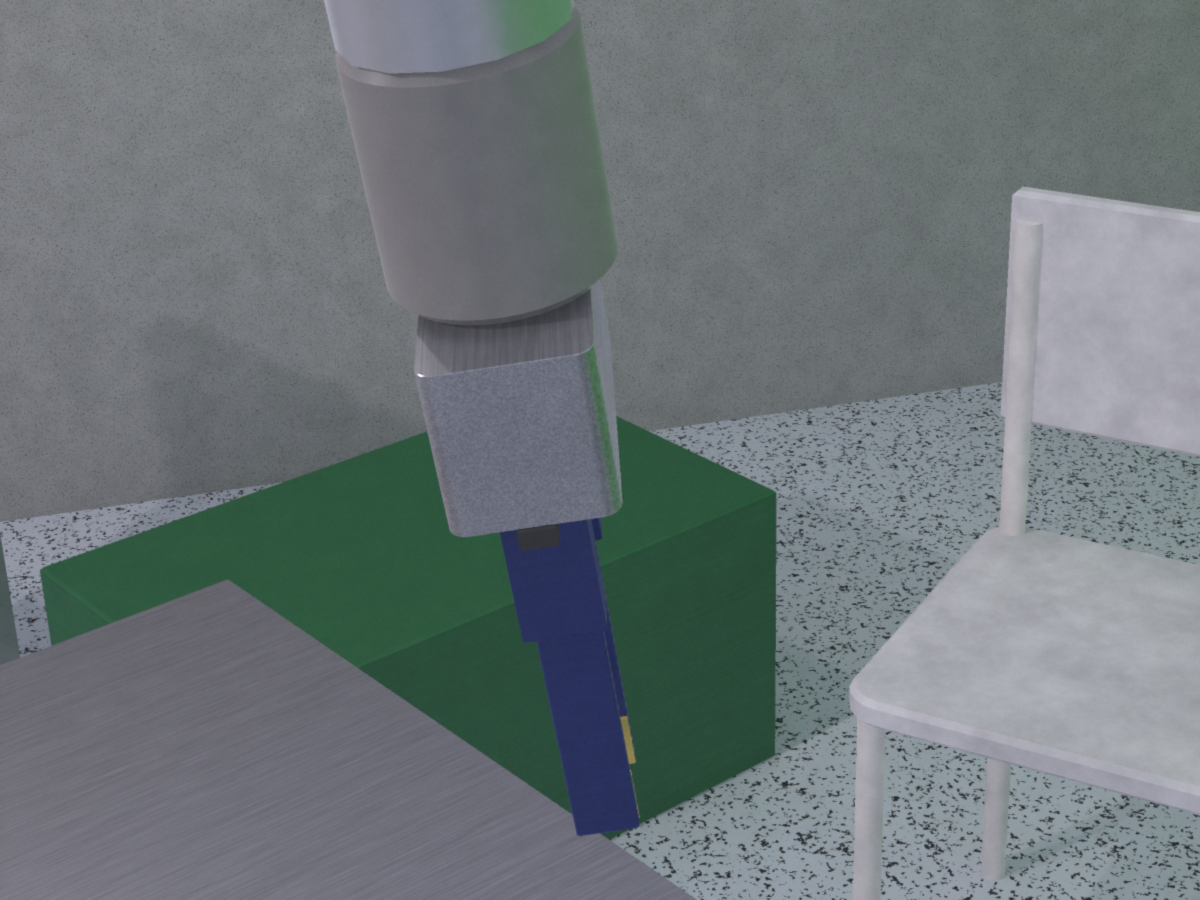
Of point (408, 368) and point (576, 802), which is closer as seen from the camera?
point (576, 802)

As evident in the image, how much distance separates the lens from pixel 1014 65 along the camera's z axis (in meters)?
3.724

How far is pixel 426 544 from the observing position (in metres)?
2.642

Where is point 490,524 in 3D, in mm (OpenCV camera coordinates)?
(-26, 18, 539)

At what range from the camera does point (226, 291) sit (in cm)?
352.8

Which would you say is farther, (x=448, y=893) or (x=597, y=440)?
(x=448, y=893)

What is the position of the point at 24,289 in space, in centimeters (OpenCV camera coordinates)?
(-88.1, -24.6, 344.2)

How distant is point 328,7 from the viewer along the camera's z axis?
0.513 metres

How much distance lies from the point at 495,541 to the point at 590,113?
6.985 ft

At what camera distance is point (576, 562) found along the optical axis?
567 millimetres

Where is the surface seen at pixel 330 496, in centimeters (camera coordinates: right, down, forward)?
(-33.1, 5.7, 276.4)

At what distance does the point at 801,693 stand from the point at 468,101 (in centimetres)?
260.1

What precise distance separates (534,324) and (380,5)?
0.084 m

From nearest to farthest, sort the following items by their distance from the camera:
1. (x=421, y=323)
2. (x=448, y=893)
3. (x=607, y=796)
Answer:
(x=421, y=323)
(x=607, y=796)
(x=448, y=893)

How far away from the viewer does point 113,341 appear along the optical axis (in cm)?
351.4

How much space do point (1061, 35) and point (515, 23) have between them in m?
3.371

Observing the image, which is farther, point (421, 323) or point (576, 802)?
point (576, 802)

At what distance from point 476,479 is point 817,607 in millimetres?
2762

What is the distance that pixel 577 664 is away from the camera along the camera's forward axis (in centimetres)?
59.7

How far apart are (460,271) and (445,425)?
3.6 cm

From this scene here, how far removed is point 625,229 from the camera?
3.663m

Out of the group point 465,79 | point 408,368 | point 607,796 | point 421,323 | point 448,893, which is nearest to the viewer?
point 465,79

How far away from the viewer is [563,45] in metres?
0.510
